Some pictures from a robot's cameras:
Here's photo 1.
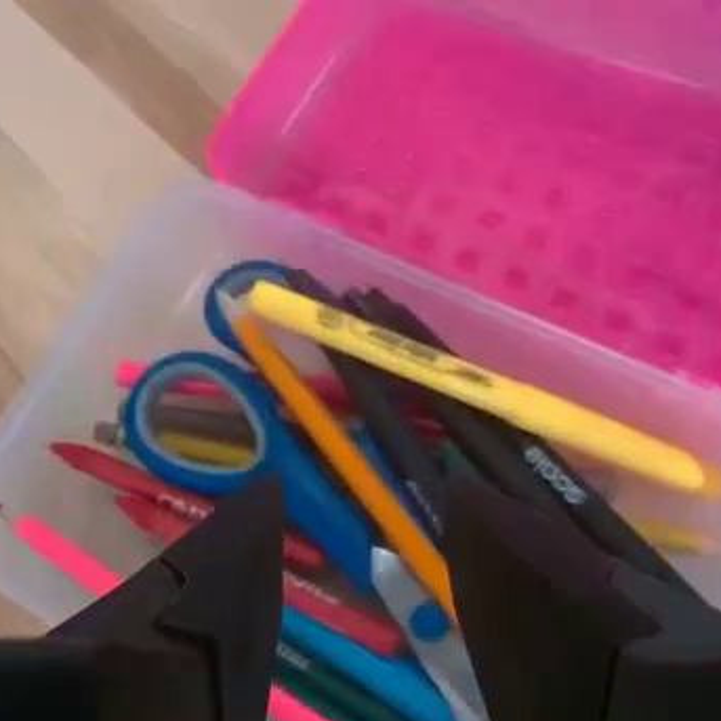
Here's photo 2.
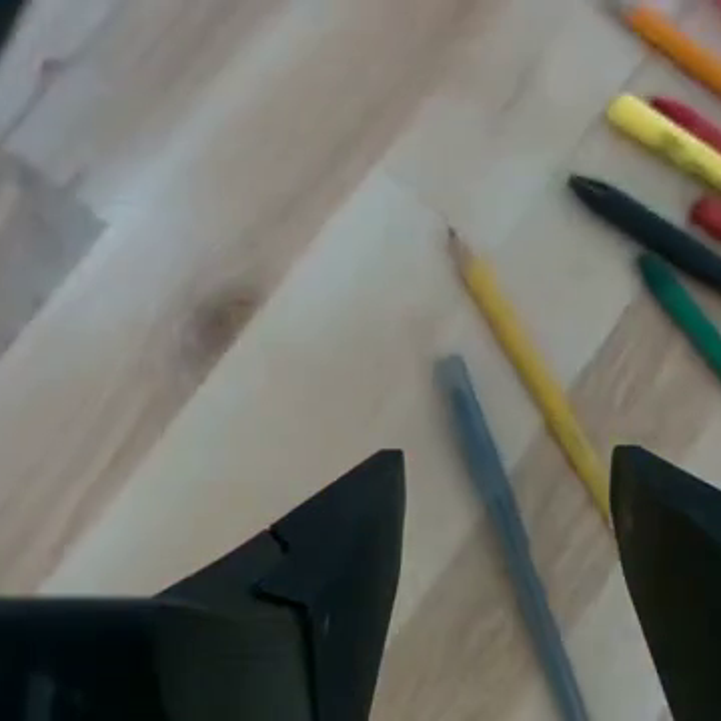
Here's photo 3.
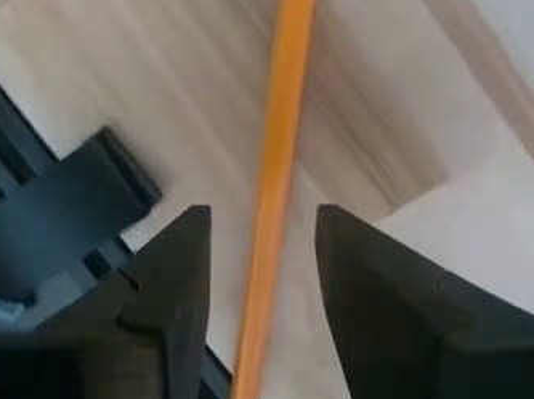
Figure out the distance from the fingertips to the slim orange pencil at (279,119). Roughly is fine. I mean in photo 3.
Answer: about 3 cm
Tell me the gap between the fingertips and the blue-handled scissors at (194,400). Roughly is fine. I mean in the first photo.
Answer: about 11 cm
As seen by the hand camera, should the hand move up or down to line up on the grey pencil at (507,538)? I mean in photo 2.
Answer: down
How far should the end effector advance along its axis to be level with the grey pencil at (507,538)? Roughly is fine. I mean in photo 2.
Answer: about 7 cm
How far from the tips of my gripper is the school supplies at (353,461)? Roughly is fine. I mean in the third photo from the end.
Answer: about 7 cm
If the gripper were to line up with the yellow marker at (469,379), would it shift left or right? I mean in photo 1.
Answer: right
